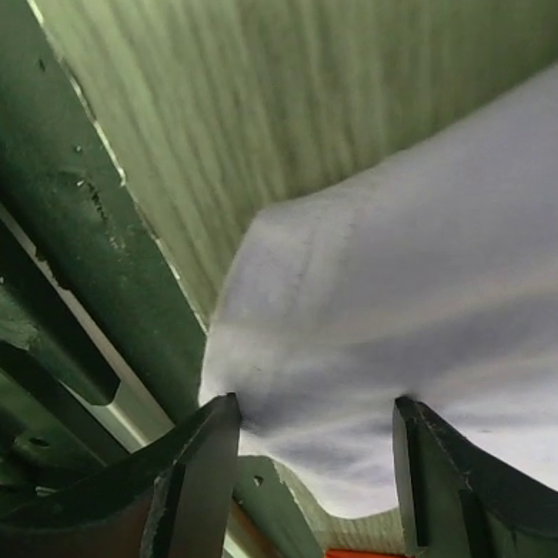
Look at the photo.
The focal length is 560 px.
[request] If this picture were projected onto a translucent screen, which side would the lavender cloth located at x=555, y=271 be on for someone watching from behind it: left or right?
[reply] left
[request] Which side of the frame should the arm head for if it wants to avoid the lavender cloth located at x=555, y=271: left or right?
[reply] left
